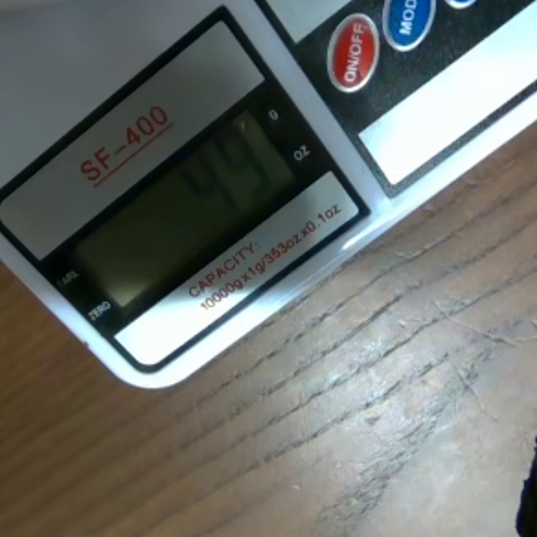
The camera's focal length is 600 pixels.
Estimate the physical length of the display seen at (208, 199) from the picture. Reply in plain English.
It measures roughly 5.1 cm.

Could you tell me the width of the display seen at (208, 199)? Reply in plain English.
Looks like 1.9 cm.

